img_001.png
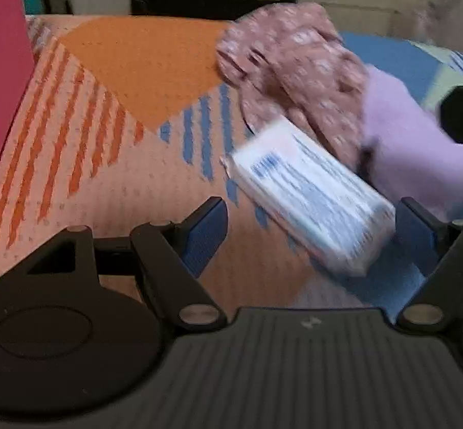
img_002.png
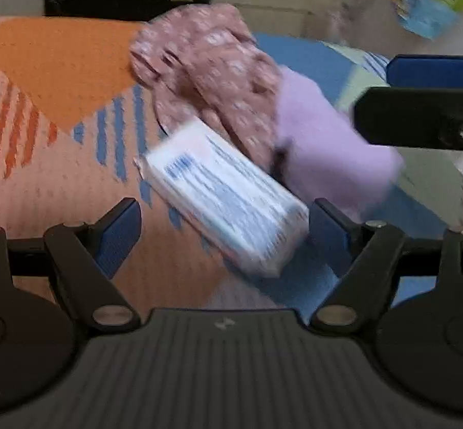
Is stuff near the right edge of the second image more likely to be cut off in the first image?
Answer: yes
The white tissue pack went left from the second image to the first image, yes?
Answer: no
